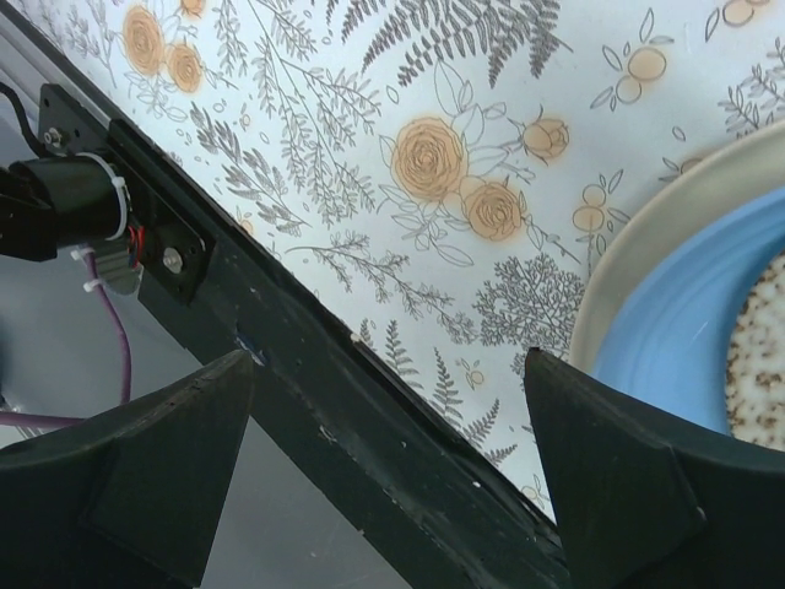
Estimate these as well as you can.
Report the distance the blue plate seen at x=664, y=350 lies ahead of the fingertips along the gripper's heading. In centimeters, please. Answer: 2.6 centimeters
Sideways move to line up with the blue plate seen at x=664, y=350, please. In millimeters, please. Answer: 109 millimeters right
